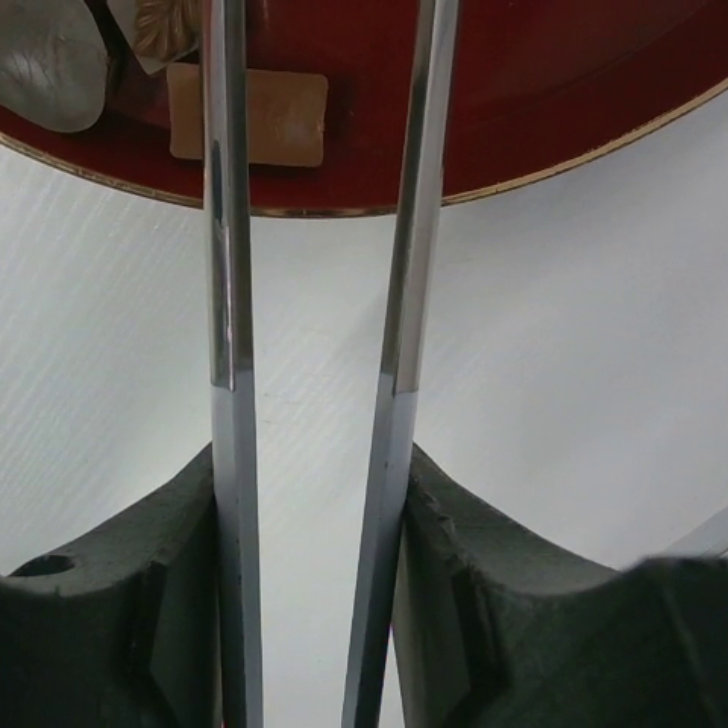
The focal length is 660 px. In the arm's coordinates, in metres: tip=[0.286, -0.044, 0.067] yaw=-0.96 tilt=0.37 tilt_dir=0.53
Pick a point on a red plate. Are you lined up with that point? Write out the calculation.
Red plate: pixel (583, 72)
Where the gripper would land: (307, 323)
Offset right in the image ≈ 0.068 m
Offset up in the image ≈ 0.072 m
Image right, in the arm's axes = (cos(yaw), sin(yaw)) = (cos(-0.96), sin(-0.96)) = (0.574, -0.819)
Image up, in the arm's axes = (-sin(yaw), cos(yaw)) = (0.819, 0.574)
Move = offset right × image right + offset up × image up = 0.068 × (0.574, -0.819) + 0.072 × (0.819, 0.574) = (0.098, -0.014) m
Target = tip + move = (0.286, -0.044) + (0.098, -0.014) = (0.384, -0.058) m
Length of the move = √(0.098² + (-0.014)²) = 0.099 m
Lined up (within 0.02 m)? 0.099 ≥ 0.02, so no
